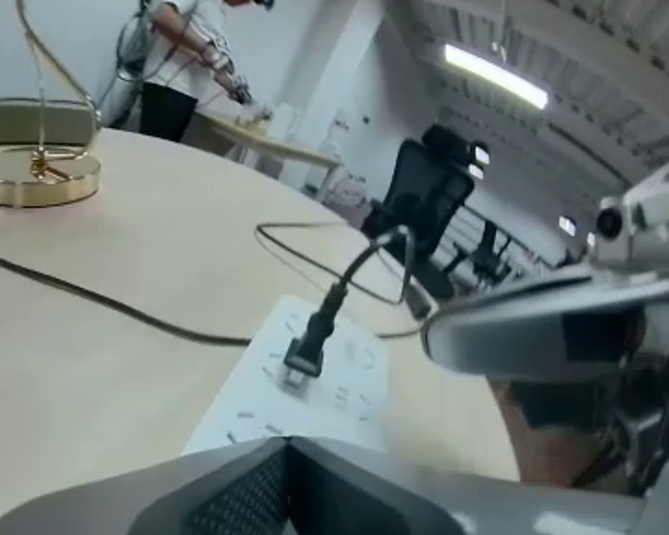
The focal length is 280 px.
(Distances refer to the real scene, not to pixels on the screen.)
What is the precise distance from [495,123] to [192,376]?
201.53 inches

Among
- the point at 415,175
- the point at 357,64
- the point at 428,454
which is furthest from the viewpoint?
the point at 357,64

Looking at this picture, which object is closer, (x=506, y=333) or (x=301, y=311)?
(x=506, y=333)

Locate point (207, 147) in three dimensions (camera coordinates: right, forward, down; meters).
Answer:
(-0.977, 2.028, -0.978)

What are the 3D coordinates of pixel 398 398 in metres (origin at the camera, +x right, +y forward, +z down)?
(0.052, 0.204, 0.101)

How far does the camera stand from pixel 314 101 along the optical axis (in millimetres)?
2488

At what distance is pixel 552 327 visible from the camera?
0.086 meters

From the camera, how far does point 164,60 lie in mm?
1023

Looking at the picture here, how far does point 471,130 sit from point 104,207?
505.4 cm

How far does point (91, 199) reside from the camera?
0.777 ft

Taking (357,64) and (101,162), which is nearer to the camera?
(101,162)

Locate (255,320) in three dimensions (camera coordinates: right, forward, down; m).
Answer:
(-0.060, 0.203, 0.040)

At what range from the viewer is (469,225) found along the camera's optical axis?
12.022 ft

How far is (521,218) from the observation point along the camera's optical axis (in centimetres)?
408.5

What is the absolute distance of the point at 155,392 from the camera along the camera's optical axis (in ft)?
0.375

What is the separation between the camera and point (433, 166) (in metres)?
1.485

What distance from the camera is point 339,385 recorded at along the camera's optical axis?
143mm

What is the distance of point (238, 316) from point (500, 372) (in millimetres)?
169

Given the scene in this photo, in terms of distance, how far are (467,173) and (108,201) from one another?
5.270 ft

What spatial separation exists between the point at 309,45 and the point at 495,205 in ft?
11.286

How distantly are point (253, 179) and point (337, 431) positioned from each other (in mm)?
564

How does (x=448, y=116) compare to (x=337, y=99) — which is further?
(x=448, y=116)

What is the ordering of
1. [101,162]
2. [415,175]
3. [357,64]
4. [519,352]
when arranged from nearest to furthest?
[519,352]
[101,162]
[415,175]
[357,64]
